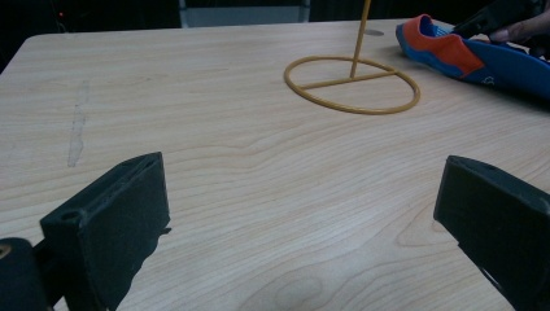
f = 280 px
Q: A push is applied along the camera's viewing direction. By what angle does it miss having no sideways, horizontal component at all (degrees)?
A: 52
